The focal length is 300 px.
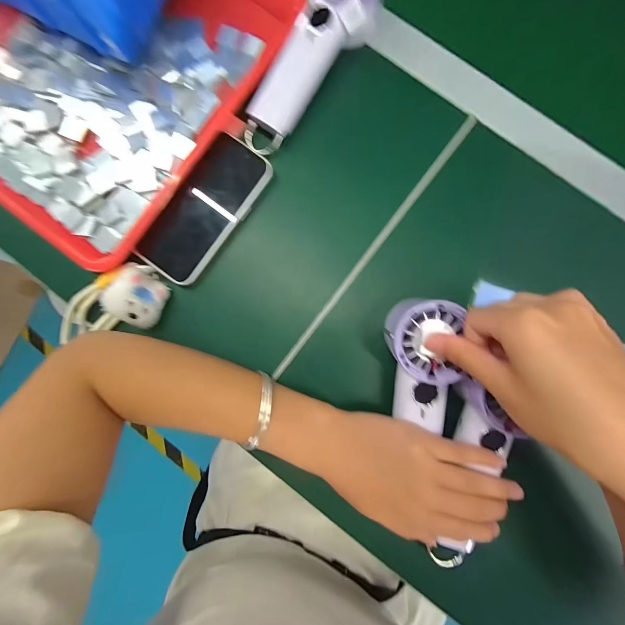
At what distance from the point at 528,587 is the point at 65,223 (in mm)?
586

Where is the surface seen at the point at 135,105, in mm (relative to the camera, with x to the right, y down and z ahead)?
(-177, -207, 298)

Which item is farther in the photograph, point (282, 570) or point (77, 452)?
point (282, 570)

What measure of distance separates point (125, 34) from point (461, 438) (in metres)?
0.457

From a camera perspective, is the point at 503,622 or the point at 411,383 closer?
the point at 411,383

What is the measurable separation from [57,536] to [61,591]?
2.5cm

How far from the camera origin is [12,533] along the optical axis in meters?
0.148

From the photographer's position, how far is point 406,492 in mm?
230

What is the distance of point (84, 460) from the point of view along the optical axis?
0.215 meters

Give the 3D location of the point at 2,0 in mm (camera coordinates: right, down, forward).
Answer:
(-288, -290, 278)

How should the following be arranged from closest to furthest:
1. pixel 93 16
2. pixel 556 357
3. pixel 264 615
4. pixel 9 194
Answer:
pixel 556 357
pixel 264 615
pixel 93 16
pixel 9 194

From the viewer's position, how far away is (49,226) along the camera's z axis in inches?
11.17

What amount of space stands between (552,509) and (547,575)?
0.204 feet

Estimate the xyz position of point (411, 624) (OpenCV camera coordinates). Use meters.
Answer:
(0.110, 0.348, 0.334)

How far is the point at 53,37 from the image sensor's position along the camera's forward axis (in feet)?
0.968

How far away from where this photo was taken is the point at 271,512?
0.363 meters

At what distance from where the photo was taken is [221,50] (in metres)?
0.304

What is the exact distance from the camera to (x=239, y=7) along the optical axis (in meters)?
0.300

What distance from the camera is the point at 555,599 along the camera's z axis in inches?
11.44

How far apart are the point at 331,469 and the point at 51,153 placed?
1.323 ft

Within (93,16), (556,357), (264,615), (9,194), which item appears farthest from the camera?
(9,194)

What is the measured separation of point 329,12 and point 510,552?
56.4 cm

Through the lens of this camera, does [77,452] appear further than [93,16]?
No
